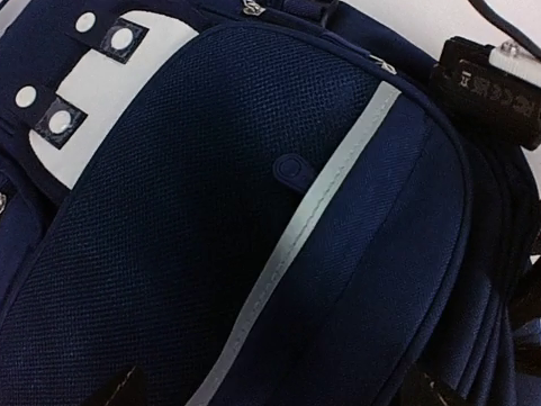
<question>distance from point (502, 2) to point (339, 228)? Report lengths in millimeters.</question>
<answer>~276 millimeters</answer>
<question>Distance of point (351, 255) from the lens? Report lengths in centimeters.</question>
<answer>~13.3 centimeters</answer>
